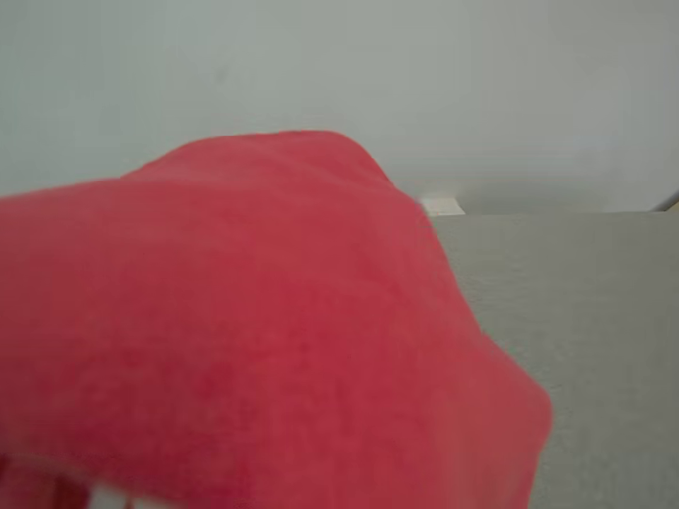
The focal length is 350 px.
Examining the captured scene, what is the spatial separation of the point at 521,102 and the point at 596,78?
0.373ft

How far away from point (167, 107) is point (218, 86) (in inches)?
2.37

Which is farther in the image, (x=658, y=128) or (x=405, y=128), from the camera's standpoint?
(x=658, y=128)

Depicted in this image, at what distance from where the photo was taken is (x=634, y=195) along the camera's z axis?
0.888m

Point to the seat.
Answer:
(627, 318)

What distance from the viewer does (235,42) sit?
0.325m

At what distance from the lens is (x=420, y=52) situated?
404 millimetres

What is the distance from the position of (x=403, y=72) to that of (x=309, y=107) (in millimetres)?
119

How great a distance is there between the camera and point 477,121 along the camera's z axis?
0.524 meters

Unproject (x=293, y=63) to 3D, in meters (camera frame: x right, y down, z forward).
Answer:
(-0.049, -0.204, 0.365)

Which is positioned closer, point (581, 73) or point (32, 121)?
point (32, 121)

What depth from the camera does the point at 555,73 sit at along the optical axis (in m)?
0.490

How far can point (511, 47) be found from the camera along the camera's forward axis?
43.5 centimetres

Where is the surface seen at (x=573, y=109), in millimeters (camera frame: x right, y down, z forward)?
(360, -224, 565)

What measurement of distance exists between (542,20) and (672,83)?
0.352 m

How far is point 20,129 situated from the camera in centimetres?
30.9

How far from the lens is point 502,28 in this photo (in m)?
0.409

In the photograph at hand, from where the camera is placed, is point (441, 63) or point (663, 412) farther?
point (441, 63)
